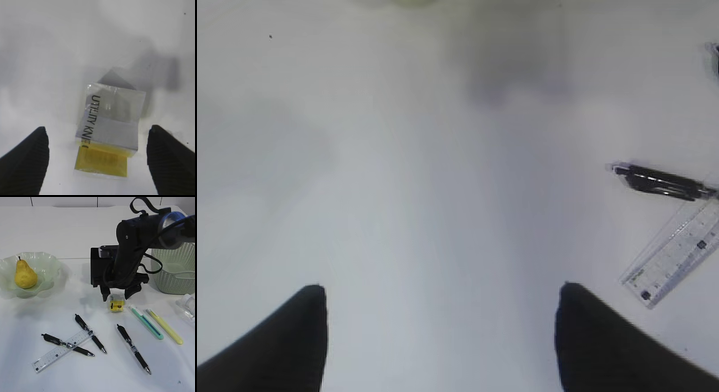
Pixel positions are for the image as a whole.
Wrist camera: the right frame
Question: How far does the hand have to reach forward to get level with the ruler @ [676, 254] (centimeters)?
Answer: The fingertips would come level with the ruler @ [676, 254] after a forward move of 17 centimeters.

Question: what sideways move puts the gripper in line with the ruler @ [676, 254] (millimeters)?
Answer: The left-right offset of the ruler @ [676, 254] with respect to the end effector is 163 millimeters to the right.

